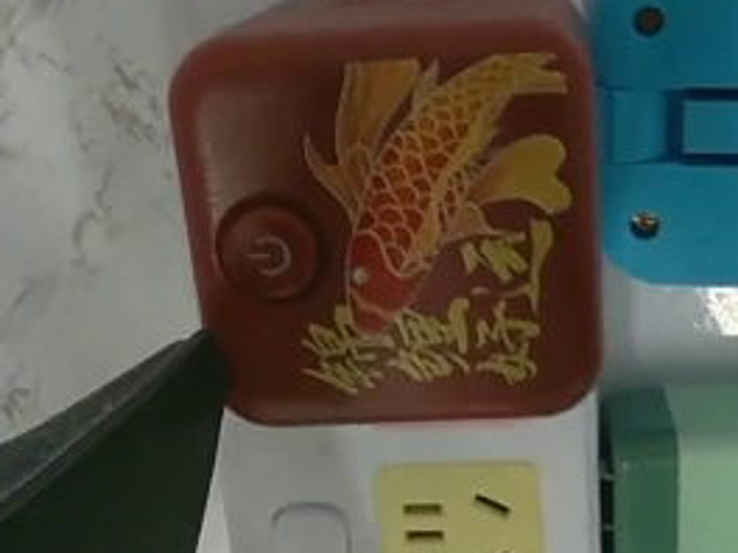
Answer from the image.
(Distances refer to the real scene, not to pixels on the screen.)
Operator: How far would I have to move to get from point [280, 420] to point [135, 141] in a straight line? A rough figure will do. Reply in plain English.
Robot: My estimate is 0.11 m.
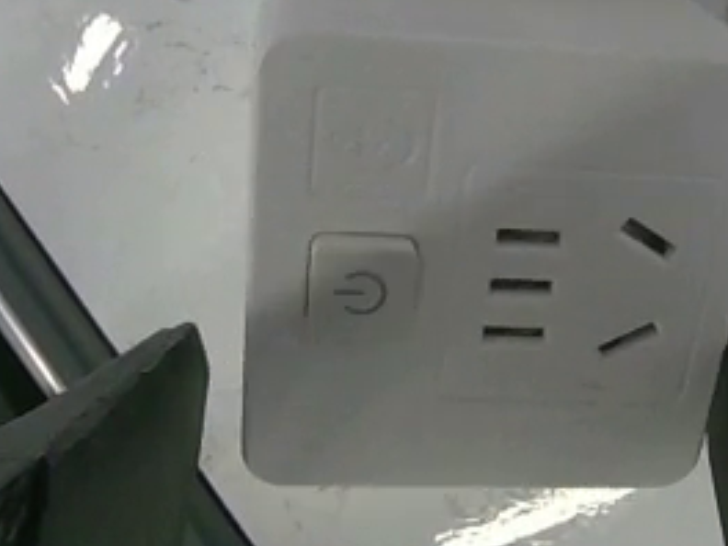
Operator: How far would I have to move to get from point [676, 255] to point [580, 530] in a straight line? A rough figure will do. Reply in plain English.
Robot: My estimate is 0.12 m.
